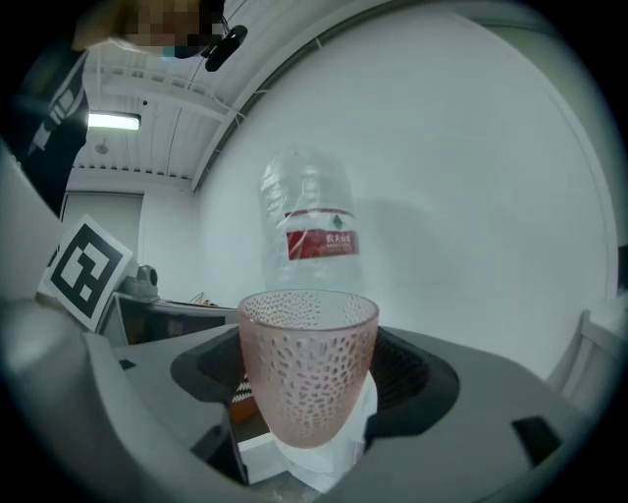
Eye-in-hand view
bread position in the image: not found
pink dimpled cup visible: true
